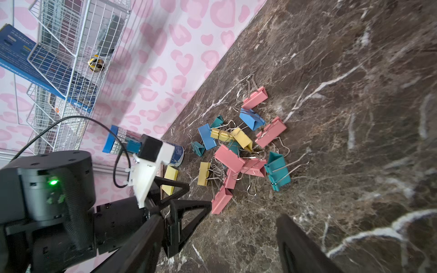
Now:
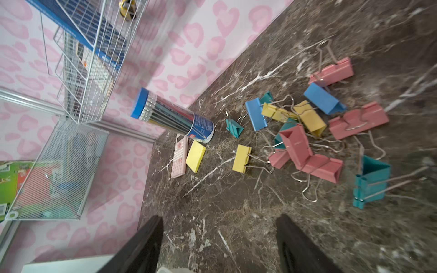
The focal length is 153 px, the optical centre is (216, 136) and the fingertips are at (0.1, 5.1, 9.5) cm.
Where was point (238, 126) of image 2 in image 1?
[201, 146]
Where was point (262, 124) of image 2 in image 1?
[213, 144]
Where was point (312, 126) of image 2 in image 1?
[243, 143]
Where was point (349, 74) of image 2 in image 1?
[265, 97]
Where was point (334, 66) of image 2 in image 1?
[256, 93]
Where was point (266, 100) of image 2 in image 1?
[216, 124]
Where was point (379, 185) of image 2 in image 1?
[282, 170]
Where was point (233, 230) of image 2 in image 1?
[203, 240]
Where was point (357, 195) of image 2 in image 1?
[271, 181]
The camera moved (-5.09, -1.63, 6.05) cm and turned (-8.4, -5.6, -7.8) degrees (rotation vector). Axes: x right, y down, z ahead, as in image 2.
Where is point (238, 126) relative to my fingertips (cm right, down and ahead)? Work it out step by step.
Match in image 1: (201, 146)
Lens distortion: small
Corrected for the turn = (201, 146) rotated by (8.4, 5.6, 7.8) degrees = (216, 122)
Shift in x = 216 - 238 = -22 px
Pixels from centre = 216 - 216 = 0 px
Depth = (focal length * move right - pixels from centre * move ahead) / shift = (153 * (-5.09) - 0 * 6.05) / (-22) = (-778.77 - 0) / (-22) = -778.77 / (-22) = 35.4 cm
Right of the camera = (x - centre x) * depth / focal length = (238 - 216) * 35.4 / 153 = 5.1 cm
Down from the camera = (y - centre y) * depth / focal length = (126 - 136) * 35.4 / 153 = -2.3 cm
Offset = (right, down, depth) - fingertips = (5.1, -2.3, 35.4) - (0.1, 5.1, 9.5) = (5.0, -7.4, 25.9) cm
Would closing now pinch that exact spot? no
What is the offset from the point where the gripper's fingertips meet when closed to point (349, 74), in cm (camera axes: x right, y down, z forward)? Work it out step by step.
Match in image 1: (265, 97)
Lens distortion: small
Corrected for the turn = (265, 97) rotated by (8.4, 5.6, 7.8) degrees = (292, 79)
Shift in x = 292 - 349 = -57 px
Pixels from centre = 292 - 216 = 76 px
Depth = (focal length * move right - pixels from centre * move ahead) / shift = (153 * (-5.09) - 76 * 6.05) / (-57) = (-778.77 - 459.8) / (-57) = -1238.57 / (-57) = 21.7 cm
Right of the camera: about 18.9 cm
Down from the camera: about -8.4 cm
Offset = (right, down, depth) - fingertips = (18.9, -8.4, 21.7) - (0.1, 5.1, 9.5) = (18.8, -13.5, 12.2) cm
Would closing now pinch that exact spot? no
